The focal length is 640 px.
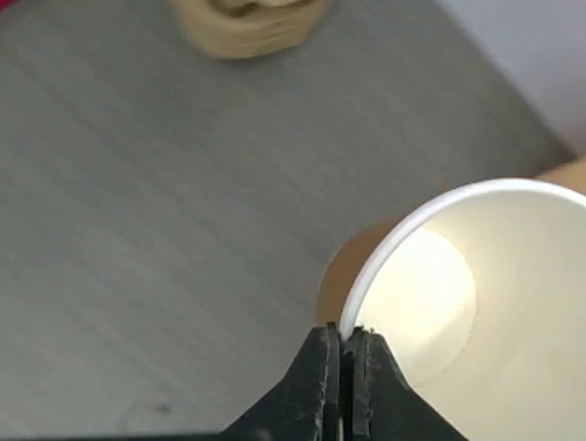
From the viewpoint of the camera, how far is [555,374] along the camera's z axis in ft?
0.596

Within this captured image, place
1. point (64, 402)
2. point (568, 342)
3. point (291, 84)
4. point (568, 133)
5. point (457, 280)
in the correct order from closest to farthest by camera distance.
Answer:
point (568, 342), point (457, 280), point (64, 402), point (291, 84), point (568, 133)

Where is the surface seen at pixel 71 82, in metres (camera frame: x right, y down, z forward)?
(-0.161, -0.100, 0.495)

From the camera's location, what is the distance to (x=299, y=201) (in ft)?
1.745

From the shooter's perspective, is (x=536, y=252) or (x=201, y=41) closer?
(x=536, y=252)

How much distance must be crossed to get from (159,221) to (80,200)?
5.7 cm

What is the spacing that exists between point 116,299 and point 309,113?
21.5 centimetres

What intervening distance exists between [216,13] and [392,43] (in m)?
0.198

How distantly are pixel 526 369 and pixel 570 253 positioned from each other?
4.4cm

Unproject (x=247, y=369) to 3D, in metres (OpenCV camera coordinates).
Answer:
(-0.035, 0.117, 0.500)

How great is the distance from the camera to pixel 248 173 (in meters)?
0.523

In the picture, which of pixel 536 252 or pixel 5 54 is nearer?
pixel 536 252

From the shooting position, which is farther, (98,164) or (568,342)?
(98,164)

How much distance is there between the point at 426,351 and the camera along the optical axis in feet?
0.685

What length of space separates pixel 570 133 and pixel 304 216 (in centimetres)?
29.0

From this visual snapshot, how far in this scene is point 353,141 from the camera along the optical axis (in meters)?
0.553

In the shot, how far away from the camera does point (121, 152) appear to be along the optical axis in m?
0.498

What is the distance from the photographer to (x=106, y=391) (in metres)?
0.470

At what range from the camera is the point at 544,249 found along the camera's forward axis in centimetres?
17.6

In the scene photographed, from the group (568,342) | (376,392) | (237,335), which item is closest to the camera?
(376,392)

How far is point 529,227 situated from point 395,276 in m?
0.047

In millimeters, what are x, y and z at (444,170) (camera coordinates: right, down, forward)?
(138, -45, 576)

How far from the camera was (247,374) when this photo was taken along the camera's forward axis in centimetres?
49.9
